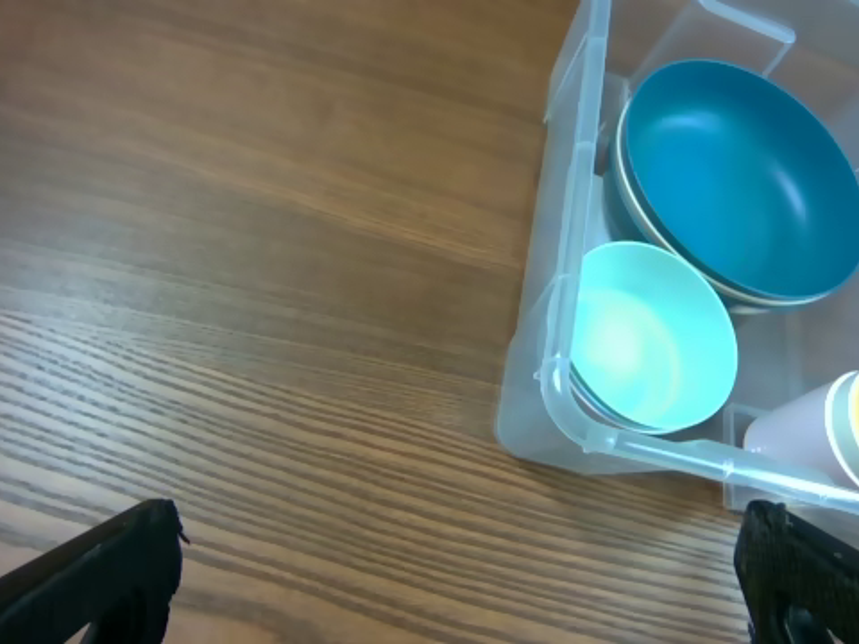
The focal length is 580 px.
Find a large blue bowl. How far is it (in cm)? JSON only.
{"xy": [738, 169], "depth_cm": 46.6}
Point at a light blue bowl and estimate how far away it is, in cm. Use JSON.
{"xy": [654, 338], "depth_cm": 39.5}
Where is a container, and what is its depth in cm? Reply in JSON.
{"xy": [849, 52], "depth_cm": 45.1}
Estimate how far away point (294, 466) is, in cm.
33.1
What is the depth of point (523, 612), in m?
0.334
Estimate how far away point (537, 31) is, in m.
0.518
